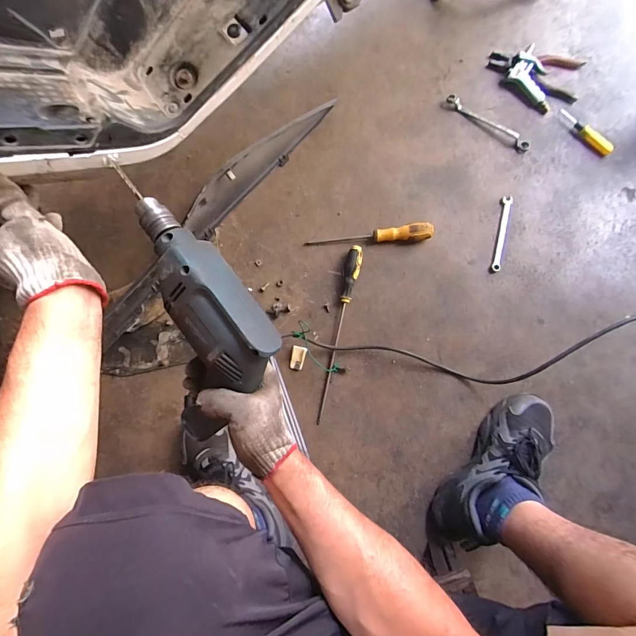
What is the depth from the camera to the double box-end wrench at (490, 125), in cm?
70.2
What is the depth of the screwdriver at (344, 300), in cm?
63.3
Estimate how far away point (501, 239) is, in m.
0.665
